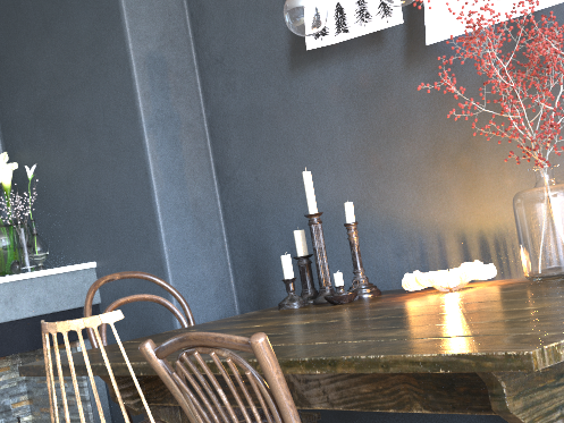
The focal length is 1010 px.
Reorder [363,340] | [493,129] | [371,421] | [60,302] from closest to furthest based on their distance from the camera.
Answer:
[363,340]
[493,129]
[371,421]
[60,302]

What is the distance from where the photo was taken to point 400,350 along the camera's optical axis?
1701 millimetres

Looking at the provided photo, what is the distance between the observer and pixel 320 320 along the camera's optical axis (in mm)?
2512

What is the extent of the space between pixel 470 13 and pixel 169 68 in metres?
1.66

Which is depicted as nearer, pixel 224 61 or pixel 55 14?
pixel 224 61

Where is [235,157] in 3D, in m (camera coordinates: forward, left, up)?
(3.82, 0.18, 0.20)

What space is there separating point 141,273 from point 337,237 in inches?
27.2

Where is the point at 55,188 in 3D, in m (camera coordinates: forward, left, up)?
(4.24, 0.96, 0.10)

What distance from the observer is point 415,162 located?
10.5ft

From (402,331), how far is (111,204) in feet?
7.12

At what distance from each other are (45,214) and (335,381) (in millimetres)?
2496

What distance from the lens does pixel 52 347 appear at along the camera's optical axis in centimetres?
418

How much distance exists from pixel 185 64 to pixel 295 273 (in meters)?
0.93

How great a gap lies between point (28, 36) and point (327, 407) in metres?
2.67

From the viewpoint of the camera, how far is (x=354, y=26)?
3191 millimetres

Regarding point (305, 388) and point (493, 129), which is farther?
point (493, 129)

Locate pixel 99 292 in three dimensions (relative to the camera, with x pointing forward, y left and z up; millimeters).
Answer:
(4071, 746, -329)

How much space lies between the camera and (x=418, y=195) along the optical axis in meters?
3.20

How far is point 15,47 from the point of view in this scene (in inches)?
171

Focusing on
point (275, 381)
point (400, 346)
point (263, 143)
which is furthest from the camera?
point (263, 143)

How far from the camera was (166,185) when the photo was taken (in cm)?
376

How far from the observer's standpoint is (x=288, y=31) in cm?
354

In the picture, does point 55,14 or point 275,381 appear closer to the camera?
point 275,381
